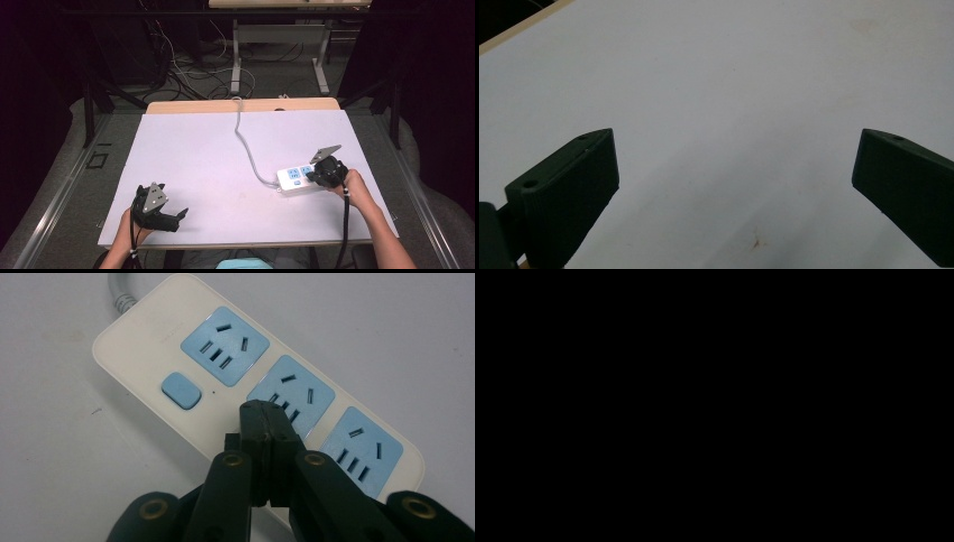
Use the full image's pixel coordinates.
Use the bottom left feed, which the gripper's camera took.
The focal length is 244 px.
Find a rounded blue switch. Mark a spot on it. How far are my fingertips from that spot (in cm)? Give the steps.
Where the fingertips would meet: pixel (256, 421), depth ≈ 11.2 cm
Rounded blue switch: pixel (182, 390), depth ≈ 11.4 cm
Ahead = object depth - fingertip depth = 11.4 - 11.2 = 0.2 cm
Right of the fingertips ≈ -3.4 cm
Down from the fingertips ≈ -1.5 cm
Distance = √(ahead² + right² + down²) = √(0.2² + (-3.4)² + (-1.5)²) = 3.7 cm
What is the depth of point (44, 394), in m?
0.136
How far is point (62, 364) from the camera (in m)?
0.142
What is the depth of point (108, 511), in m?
0.124
